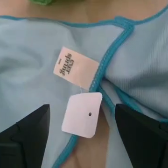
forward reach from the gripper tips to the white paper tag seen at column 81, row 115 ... 1.2 centimeters
